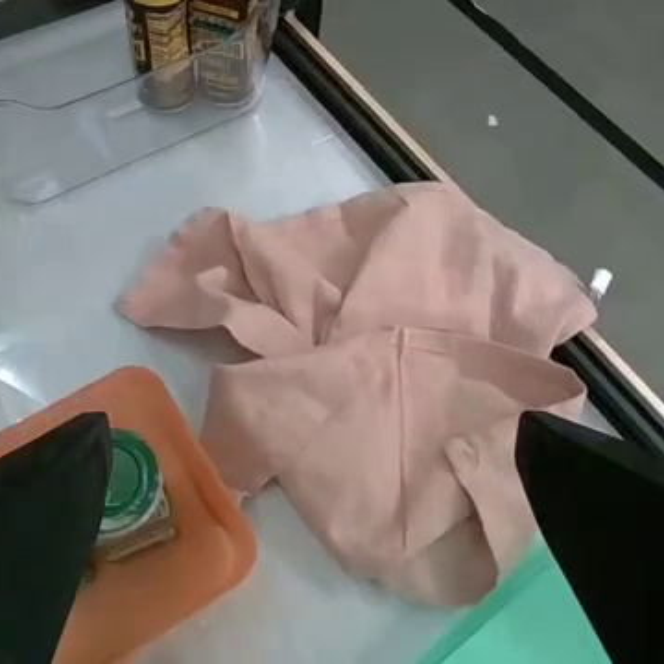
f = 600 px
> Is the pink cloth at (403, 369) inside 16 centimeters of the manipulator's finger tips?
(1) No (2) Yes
1
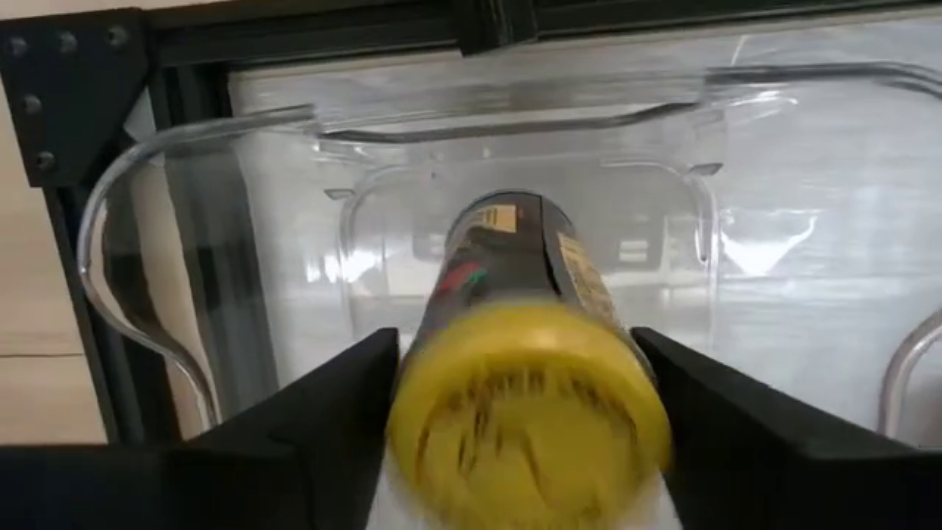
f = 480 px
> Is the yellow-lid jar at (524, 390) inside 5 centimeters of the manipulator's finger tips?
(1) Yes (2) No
1
